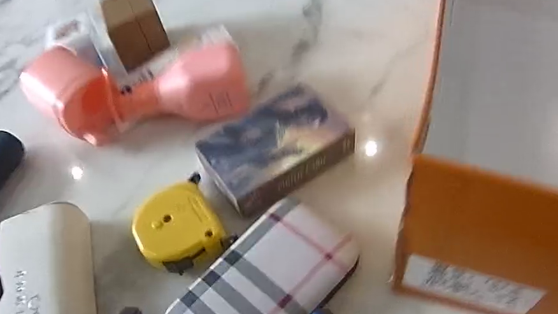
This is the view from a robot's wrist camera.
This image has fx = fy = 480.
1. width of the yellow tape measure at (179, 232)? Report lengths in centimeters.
5.0
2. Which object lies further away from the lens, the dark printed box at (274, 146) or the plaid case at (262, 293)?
dark printed box
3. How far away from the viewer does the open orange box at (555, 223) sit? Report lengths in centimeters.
14.5
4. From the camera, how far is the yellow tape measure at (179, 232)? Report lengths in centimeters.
27.3
